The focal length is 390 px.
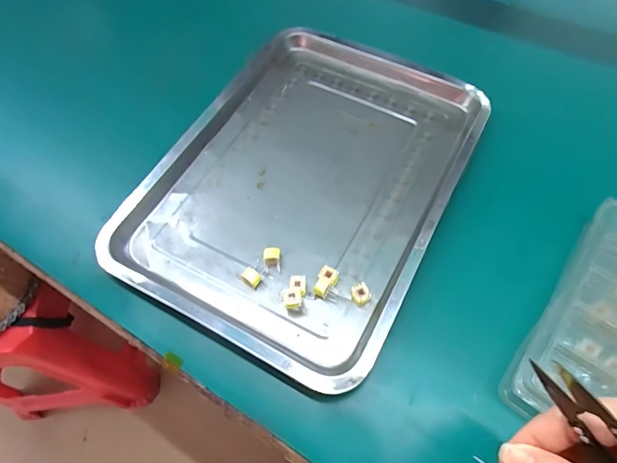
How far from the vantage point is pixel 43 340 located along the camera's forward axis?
71.2cm

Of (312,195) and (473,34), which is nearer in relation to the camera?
(312,195)

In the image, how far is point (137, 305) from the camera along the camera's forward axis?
0.368 m

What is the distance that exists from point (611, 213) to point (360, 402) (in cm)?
28.2

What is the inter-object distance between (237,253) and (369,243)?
132 mm

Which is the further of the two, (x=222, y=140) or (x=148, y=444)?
(x=148, y=444)

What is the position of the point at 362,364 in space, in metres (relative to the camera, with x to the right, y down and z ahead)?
(0.044, 0.108, 0.318)

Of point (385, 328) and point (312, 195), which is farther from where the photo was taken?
point (312, 195)

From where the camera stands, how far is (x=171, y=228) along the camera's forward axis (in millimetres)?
415

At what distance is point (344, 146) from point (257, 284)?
0.191 meters

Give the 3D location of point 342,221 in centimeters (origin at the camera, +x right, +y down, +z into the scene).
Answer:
(3.6, -1.0, 40.6)

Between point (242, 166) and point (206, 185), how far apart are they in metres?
0.045

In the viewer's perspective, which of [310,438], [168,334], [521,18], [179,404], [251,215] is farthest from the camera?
[179,404]

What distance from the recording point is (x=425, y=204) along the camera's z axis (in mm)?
404

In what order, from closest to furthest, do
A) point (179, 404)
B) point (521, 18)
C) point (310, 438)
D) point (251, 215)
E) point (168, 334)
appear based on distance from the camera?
point (310, 438) → point (168, 334) → point (251, 215) → point (521, 18) → point (179, 404)

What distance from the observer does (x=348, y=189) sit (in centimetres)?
42.7

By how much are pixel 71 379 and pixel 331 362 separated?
75.0 cm

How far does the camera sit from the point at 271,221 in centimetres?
41.5

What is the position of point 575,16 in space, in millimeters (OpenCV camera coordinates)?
(353, -284, 510)

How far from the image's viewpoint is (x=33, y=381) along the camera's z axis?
1022mm

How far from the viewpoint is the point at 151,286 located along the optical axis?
14.08 inches

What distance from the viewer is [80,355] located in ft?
2.658
